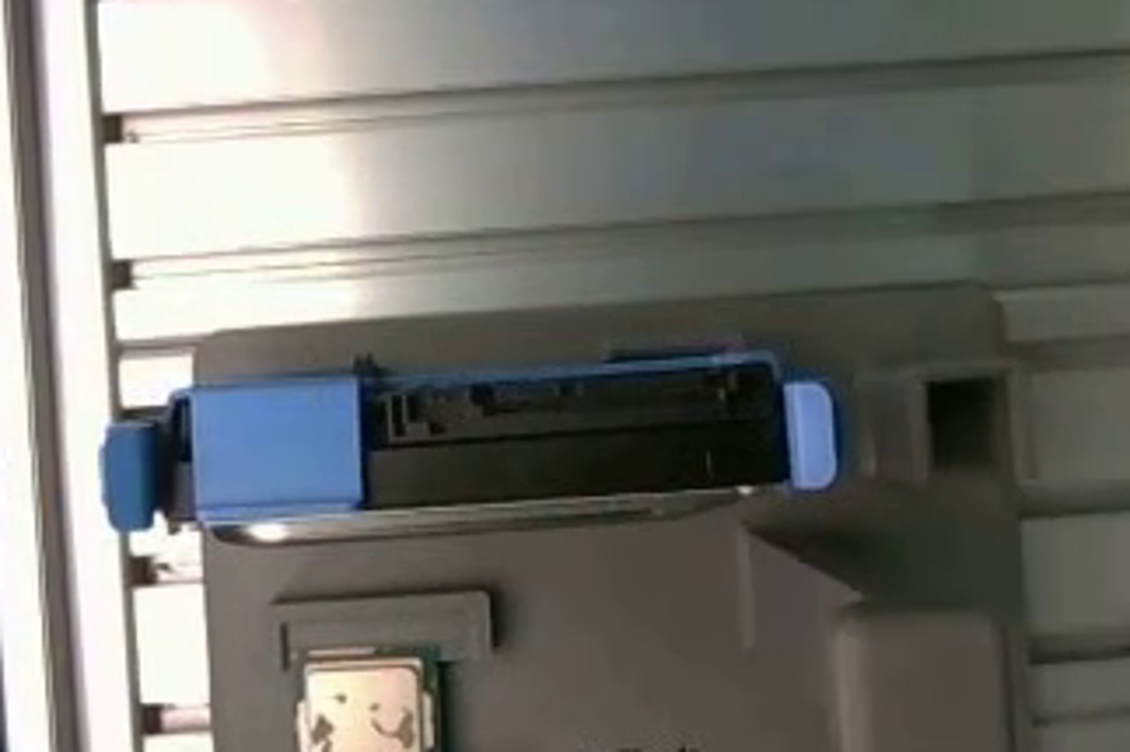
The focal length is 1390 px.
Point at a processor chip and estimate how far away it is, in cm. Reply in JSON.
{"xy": [372, 704], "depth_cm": 34.9}
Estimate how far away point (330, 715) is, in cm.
34.8
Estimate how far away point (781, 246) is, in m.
0.375
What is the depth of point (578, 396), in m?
0.220
